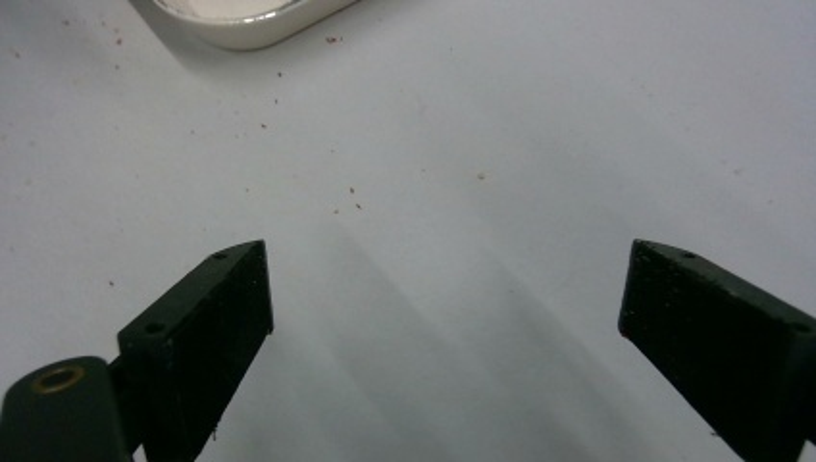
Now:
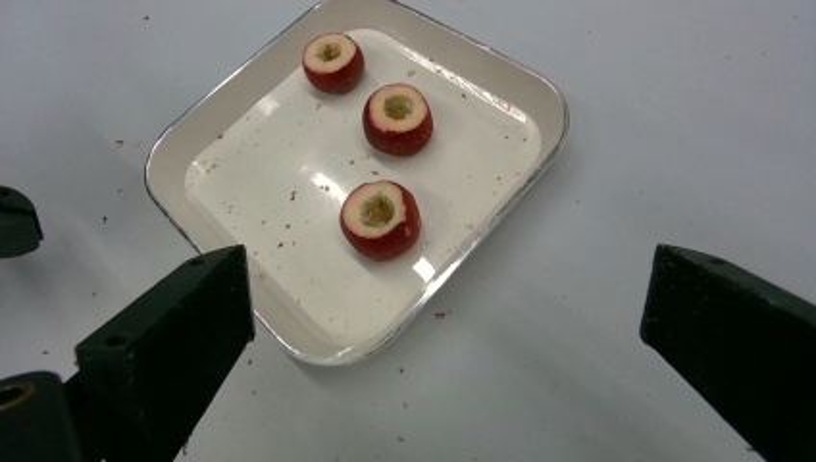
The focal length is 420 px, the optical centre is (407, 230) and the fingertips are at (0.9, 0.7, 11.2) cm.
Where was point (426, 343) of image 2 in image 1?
[311, 59]
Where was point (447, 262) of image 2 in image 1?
out of view
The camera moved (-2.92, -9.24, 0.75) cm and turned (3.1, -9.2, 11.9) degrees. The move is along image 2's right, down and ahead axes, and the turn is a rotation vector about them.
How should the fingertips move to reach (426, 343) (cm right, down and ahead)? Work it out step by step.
Match in image 1: (311, 59)
Lens distortion: small
Corrected for the turn = (311, 59) rotated by (-3.1, 9.2, -11.9) degrees = (352, 105)
Disparity in y = 105 - 343 = -238 px
Pixels from centre = 105 - 230 = -125 px
Depth = (focal length * move down - pixels from centre * move ahead) / disparity = (420 * (-9.24) - (-125) * 0.75) / (-238) = (-3880.8 - (-93.75)) / (-238) = -3787.05 / (-238) = 15.9 cm
Right of the camera = (x - centre x) * depth / focal length = (426 - 407) * 15.9 / 420 = 0.7 cm
Down from the camera = (y - centre y) * depth / focal length = (343 - 230) * 15.9 / 420 = 4.3 cm
From the fingertips = (right, down, depth) - fingertips = (0.7, 4.3, 15.9) - (0.9, 0.7, 11.2) = (-0.2, 3.6, 4.7) cm
Between the fingers? no
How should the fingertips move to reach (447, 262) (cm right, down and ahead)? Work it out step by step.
Match in image 1: out of view, so can't triangulate
Depth: about 16.3 cm
Right of the camera = (x - centre x) * depth / focal length = (447 - 407) * 16.3 / 420 = 1.6 cm
Down from the camera = (y - centre y) * depth / focal length = (262 - 230) * 16.3 / 420 = 1.2 cm
From the fingertips = (right, down, depth) - fingertips = (1.6, 1.2, 16.3) - (0.9, 0.7, 11.2) = (0.7, 0.5, 5.1) cm
Between the fingers? no
